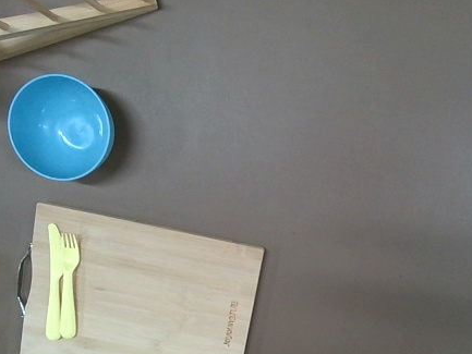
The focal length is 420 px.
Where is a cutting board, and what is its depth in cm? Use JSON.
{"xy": [162, 305], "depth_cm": 61.4}
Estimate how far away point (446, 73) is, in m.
0.578
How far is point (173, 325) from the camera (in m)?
0.618
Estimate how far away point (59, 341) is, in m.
0.626
